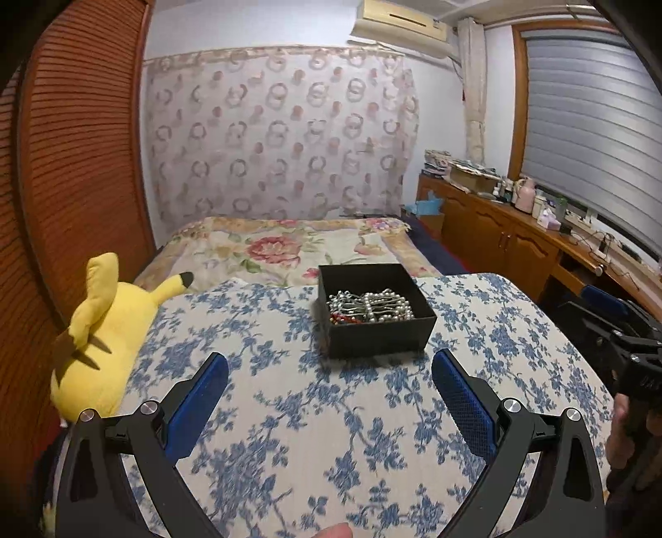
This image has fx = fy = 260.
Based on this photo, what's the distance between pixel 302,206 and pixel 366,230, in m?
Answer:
I'd say 0.92 meters.
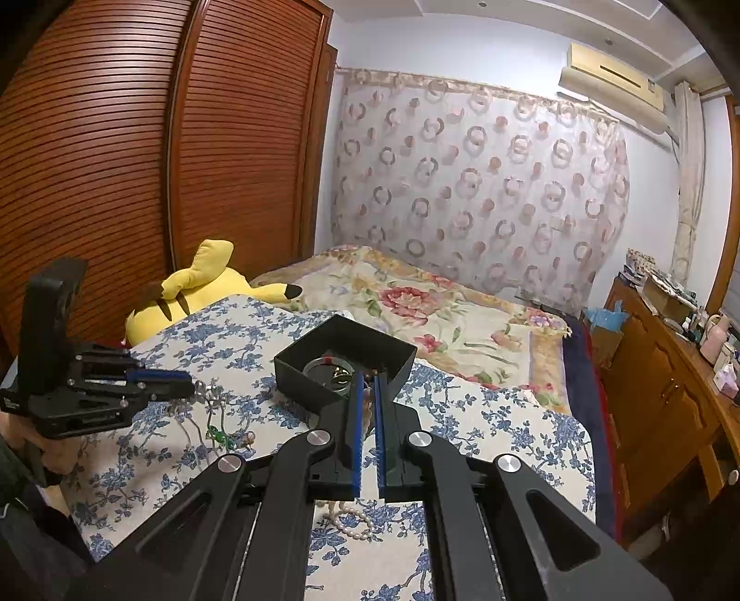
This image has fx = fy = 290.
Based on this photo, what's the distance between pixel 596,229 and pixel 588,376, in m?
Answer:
I'd say 1.27 meters.
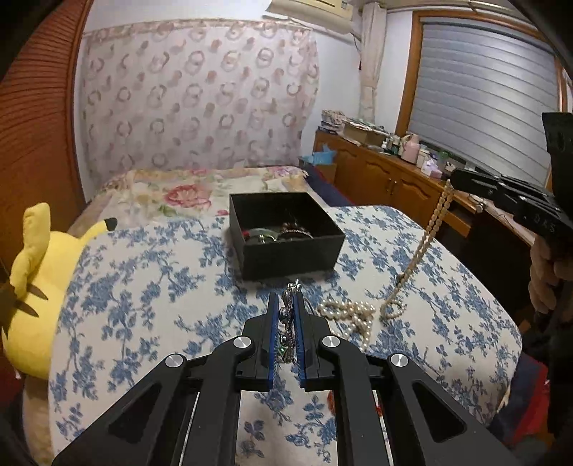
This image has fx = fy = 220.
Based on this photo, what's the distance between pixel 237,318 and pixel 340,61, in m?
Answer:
I'd say 2.60 meters.
